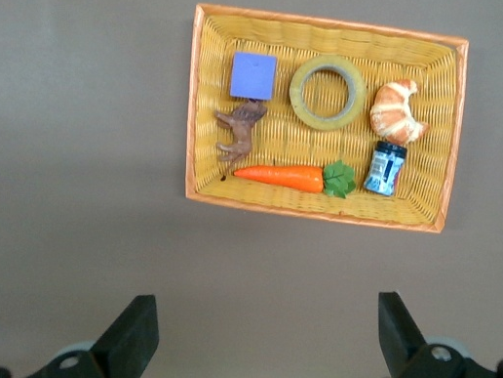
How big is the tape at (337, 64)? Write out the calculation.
Physical size ~ 11.1 cm
Opposite edges: (301, 119), (354, 65)
Size in the image = sqrt((354 - 301)**2 + (119 - 65)**2) = 76 px
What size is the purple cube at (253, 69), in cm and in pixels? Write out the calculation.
Physical size ~ 6.1 cm
Opposite edges: (250, 97), (255, 54)
Size in the image = sqrt((255 - 250)**2 + (97 - 54)**2) = 43 px
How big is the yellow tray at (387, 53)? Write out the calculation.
Physical size ~ 39.1 cm
Opposite edges: (189, 101), (459, 136)
Size in the image = sqrt((459 - 189)**2 + (136 - 101)**2) = 272 px
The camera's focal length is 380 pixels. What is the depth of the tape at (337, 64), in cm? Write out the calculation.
Depth = focal length * physical size / size in the image = 380 * 11.1 / 76 = 55.5 cm
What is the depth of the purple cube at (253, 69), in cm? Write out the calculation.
Depth = focal length * physical size / size in the image = 380 * 6.1 / 43 = 53.9 cm
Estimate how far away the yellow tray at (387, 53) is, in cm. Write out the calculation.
Depth = focal length * physical size / size in the image = 380 * 39.1 / 272 = 54.6 cm
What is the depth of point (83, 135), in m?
0.60
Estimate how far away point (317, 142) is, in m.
0.60
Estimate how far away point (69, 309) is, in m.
0.63
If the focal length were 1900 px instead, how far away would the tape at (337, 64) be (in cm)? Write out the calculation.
Depth = focal length * physical size / size in the image = 1900 * 11.1 / 76 = 277.5 cm
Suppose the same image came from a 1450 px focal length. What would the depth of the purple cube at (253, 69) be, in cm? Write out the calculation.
Depth = focal length * physical size / size in the image = 1450 * 6.1 / 43 = 205.7 cm
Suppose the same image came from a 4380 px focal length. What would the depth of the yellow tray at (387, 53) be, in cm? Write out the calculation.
Depth = focal length * physical size / size in the image = 4380 * 39.1 / 272 = 629.6 cm
